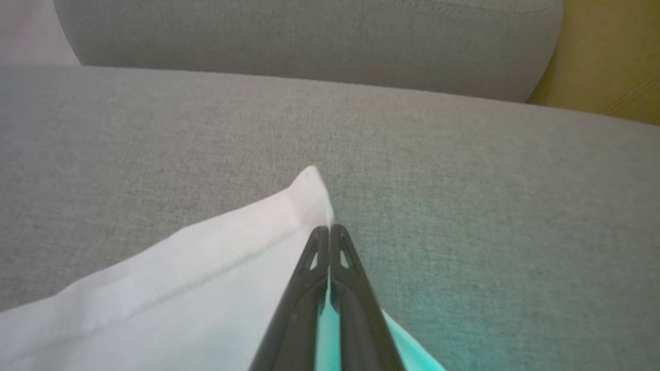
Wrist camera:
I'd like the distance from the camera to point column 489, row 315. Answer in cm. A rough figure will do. It's 10 centimetres away.
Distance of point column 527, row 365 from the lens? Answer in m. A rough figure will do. Its depth is about 0.09 metres.
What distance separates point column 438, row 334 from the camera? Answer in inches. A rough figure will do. Depth: 4 inches.
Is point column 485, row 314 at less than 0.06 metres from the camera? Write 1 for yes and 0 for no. 0
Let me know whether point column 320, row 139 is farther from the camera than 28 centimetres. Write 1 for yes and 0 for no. 0
